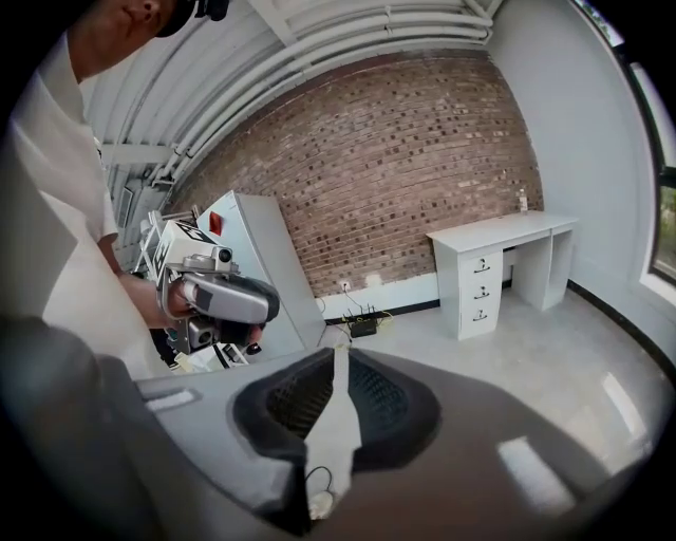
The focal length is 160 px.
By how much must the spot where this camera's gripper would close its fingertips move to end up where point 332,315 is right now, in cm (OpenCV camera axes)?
(-6.9, 48.7, 171.1)

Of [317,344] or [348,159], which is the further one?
[317,344]

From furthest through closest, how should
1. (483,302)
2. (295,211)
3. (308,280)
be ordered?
(308,280) → (295,211) → (483,302)

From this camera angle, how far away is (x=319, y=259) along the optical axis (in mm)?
1663

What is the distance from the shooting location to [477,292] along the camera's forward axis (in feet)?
2.88

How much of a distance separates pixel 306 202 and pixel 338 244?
521mm

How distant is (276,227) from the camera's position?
4.578 feet

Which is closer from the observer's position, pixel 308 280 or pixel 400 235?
pixel 400 235

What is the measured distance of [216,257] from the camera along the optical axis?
17.2 centimetres

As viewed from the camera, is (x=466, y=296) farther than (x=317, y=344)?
No

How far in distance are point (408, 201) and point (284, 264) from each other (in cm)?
123.9

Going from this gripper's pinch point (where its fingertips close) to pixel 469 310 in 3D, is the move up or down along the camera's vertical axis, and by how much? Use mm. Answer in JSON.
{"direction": "down", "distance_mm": 239}

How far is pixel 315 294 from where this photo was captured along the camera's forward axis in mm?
1815

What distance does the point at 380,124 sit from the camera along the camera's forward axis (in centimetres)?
110.3

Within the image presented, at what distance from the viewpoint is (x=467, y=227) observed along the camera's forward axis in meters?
1.13

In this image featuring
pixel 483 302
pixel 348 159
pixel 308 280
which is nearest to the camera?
pixel 483 302

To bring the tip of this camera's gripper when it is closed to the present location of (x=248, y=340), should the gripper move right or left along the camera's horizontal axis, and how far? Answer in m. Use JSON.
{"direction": "left", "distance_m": 0.105}

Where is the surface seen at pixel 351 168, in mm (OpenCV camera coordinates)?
(112, -900, 1298)

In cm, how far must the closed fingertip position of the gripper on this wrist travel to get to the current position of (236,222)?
123.1

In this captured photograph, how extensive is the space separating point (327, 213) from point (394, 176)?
69.3cm

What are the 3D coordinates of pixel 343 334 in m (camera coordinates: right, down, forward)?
(0.053, 0.689, 1.614)

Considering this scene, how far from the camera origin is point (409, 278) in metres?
1.53

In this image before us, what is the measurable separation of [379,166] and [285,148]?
940 millimetres

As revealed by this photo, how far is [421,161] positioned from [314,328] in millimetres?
1885

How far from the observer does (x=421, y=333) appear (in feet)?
4.18

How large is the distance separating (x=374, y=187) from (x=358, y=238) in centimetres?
48.7

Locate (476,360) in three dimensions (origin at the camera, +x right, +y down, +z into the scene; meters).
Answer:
(0.960, 0.639, 0.816)
